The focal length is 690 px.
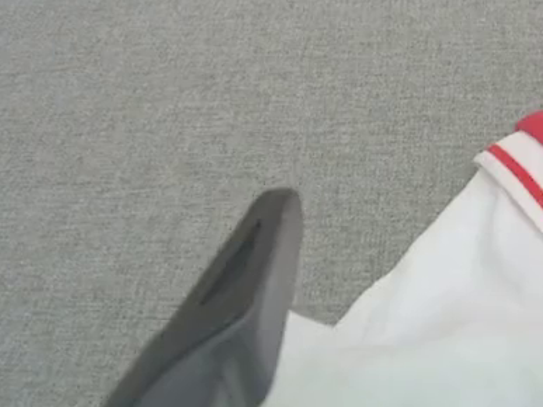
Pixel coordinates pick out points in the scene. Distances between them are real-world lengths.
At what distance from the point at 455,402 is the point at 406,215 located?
0.246 ft

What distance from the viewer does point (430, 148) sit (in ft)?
0.702

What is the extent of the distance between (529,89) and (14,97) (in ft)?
0.652

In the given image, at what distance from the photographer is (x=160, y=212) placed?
22.7cm

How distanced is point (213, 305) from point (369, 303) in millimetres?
101

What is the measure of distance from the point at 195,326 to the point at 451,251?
111 millimetres

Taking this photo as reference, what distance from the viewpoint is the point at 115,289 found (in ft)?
0.698

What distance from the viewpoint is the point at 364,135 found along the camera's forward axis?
0.736 feet

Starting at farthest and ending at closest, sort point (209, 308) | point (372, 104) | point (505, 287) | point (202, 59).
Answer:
point (202, 59) > point (372, 104) > point (505, 287) > point (209, 308)

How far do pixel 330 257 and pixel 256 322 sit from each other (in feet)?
0.377

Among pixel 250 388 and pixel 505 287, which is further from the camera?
pixel 505 287

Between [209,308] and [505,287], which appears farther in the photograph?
[505,287]

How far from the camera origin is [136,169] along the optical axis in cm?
24.2

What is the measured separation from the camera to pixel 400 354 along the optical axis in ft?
0.477

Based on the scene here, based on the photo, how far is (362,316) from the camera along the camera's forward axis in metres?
0.178

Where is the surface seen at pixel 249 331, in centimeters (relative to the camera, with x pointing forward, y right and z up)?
(8.4, -0.2, -1.5)

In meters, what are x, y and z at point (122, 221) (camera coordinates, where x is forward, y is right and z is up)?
(0.229, -0.046, -0.005)

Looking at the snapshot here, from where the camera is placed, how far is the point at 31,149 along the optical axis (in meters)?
0.264

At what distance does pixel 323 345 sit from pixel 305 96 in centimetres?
10.4

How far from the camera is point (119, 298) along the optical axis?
210 mm

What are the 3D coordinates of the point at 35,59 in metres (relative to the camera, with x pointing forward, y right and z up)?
(0.303, -0.096, 0.061)

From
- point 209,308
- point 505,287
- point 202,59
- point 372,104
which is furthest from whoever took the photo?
point 202,59
